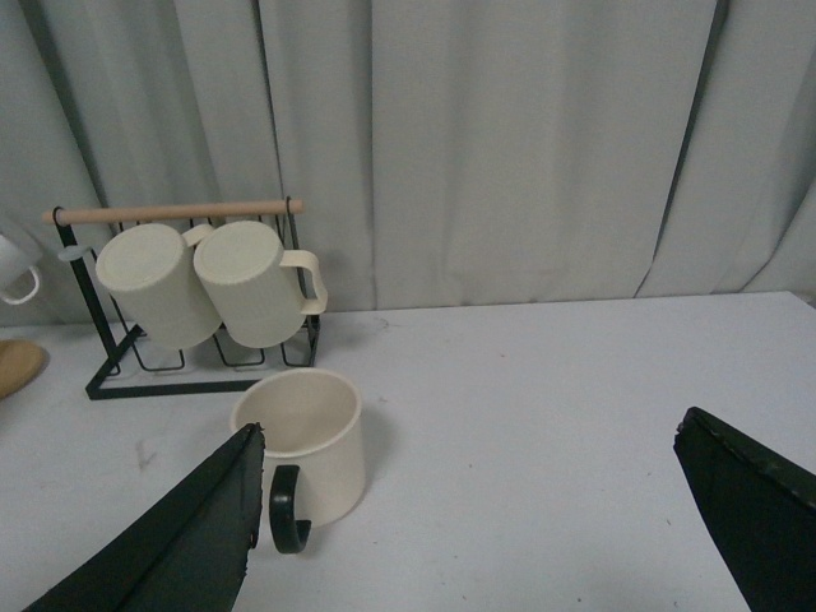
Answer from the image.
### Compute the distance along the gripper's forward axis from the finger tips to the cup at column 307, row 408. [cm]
24.8 cm more.

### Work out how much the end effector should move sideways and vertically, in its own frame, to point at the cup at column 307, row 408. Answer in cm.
Move 9.2 cm left and 21.0 cm down.

